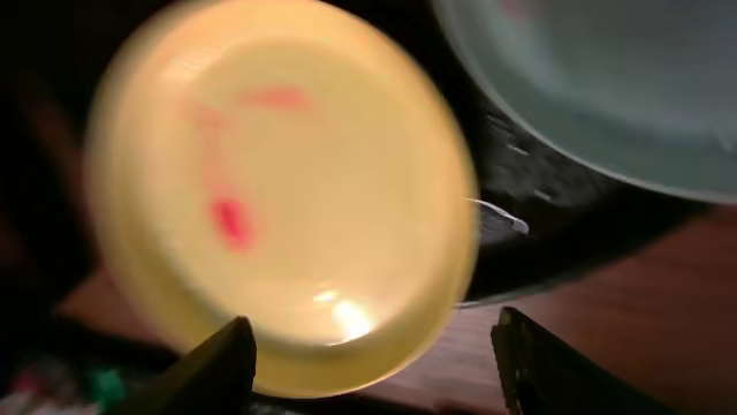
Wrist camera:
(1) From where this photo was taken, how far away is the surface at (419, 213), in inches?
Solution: About 6.5 in.
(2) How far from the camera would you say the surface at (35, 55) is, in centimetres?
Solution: The depth is 21.3 cm.
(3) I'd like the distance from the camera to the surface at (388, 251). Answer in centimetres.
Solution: Around 17.7 cm.
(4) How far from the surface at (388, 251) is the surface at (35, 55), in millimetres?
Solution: 231 mm or so.
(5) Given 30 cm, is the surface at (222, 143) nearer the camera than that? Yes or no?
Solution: yes
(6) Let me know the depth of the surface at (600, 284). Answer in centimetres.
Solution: 17.2 cm, roughly.
